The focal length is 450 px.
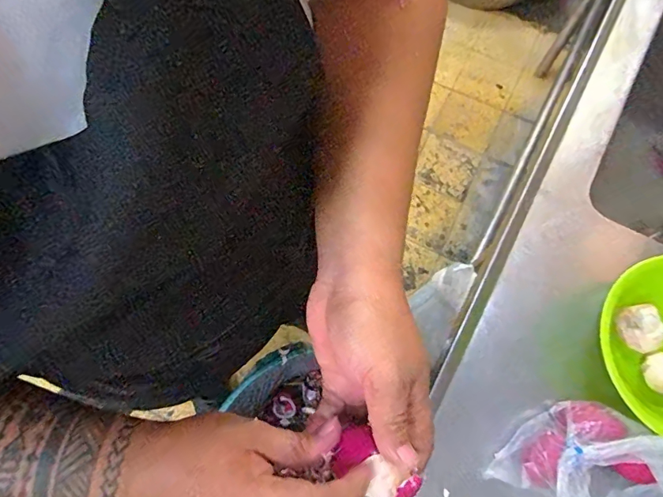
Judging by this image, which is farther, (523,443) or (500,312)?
(500,312)

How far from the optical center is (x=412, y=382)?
276 millimetres

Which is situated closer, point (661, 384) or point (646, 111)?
point (661, 384)

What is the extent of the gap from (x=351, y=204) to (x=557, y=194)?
14.46 inches

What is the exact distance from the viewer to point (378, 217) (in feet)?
0.967

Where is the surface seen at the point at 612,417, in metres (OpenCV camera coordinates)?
(0.269, 0.163, 0.432)

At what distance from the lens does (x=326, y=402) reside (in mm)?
331

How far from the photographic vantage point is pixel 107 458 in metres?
0.267

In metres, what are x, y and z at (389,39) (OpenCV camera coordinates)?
(0.038, -0.139, 0.302)

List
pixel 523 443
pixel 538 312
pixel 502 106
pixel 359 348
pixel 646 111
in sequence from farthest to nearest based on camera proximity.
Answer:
pixel 502 106, pixel 646 111, pixel 538 312, pixel 523 443, pixel 359 348

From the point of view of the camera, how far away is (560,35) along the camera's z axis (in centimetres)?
168.6

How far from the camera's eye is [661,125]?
3.339 feet

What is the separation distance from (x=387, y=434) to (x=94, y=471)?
0.179 meters

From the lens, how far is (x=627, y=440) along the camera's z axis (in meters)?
0.405

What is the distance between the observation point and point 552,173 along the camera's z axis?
56.1 centimetres

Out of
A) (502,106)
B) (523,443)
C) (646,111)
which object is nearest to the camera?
(523,443)

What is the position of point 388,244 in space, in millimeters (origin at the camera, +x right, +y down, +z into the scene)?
(37, -2, 293)

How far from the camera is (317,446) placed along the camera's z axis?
0.288 meters

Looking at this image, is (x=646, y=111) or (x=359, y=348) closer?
(x=359, y=348)

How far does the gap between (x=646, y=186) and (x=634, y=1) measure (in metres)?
0.504

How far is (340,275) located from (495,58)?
1.699m

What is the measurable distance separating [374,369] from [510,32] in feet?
6.096

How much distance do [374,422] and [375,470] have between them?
0.100 feet
